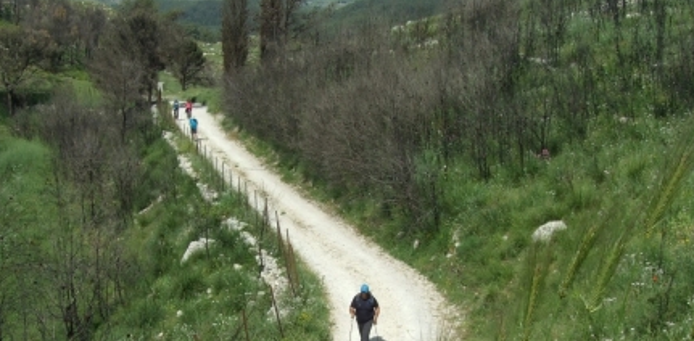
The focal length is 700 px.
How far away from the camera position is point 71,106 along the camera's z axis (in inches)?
1468

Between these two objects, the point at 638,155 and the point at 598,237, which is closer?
the point at 598,237

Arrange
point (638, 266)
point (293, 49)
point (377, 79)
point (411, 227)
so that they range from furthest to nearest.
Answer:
point (293, 49)
point (377, 79)
point (411, 227)
point (638, 266)

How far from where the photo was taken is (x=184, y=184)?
27.4 meters

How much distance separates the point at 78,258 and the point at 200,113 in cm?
2535

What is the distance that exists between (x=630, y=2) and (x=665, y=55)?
38.1 ft

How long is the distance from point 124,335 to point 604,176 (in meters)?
11.9

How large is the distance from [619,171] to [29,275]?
60.7 feet

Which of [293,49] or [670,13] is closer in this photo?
[670,13]

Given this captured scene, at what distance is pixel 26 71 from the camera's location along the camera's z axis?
56.2 metres

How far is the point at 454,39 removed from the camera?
28294 mm

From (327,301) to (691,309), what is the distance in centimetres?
818

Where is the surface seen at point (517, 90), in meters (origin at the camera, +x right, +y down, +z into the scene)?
(5.42, -2.54, 22.28)

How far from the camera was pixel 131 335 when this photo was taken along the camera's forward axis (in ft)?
54.2

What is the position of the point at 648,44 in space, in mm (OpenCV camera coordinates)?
(9049, -3806, 21087)

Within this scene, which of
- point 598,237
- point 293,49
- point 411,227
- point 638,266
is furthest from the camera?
point 293,49

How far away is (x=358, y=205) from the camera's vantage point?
22.2 metres

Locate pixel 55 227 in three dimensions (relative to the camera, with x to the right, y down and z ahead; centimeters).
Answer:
(-1131, 221, 2698)

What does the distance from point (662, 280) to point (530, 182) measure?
7087 millimetres

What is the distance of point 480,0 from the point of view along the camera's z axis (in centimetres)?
3083

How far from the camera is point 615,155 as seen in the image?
1691cm

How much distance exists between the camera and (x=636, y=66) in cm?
2118

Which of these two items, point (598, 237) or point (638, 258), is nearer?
point (598, 237)
